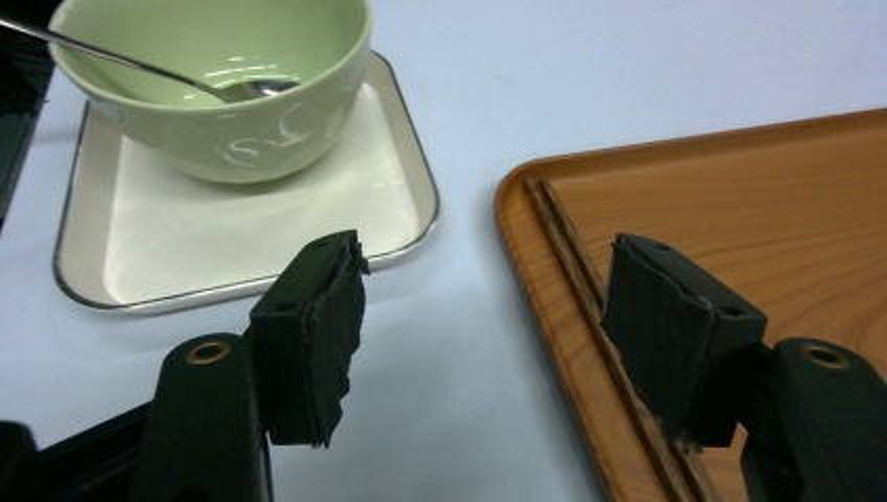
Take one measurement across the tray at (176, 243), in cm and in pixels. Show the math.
True size ≈ 14.9 cm
Edges: (63, 221), (423, 155)
Size in pixels = sqrt((423 - 63)^2 + (221 - 155)^2) = 366 px
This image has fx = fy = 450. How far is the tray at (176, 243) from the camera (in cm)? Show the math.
Depth = focal length * true size / size in pixels = 450 * 14.9 / 366 = 18.3 cm
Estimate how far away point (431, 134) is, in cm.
24.4
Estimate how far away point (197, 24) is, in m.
0.22
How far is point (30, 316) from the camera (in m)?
0.17
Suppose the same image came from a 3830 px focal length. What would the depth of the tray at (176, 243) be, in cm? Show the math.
Depth = focal length * true size / size in pixels = 3830 * 14.9 / 366 = 155.9 cm
